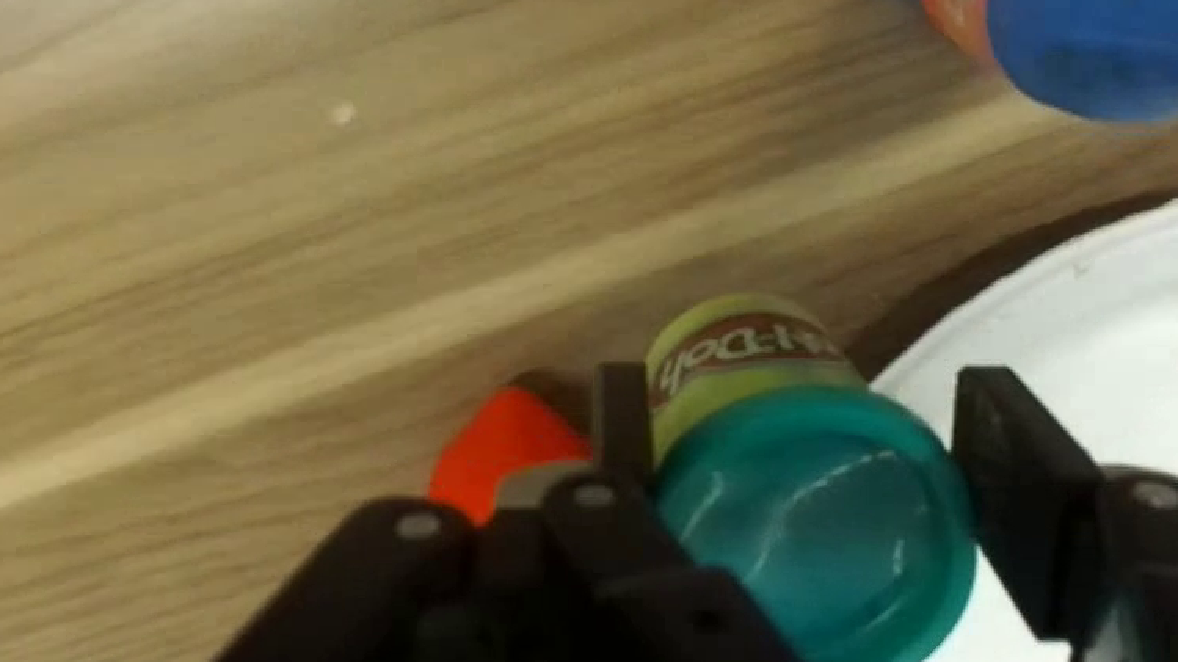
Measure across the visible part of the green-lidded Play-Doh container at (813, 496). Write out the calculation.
True size ≈ 6.7 cm
Edge pixels: (656, 340), (951, 628)
Size in pixels = √((951 - 656)² + (628 - 340)²) = 412 px
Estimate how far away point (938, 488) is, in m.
0.158
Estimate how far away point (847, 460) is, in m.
0.158
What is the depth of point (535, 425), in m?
0.232
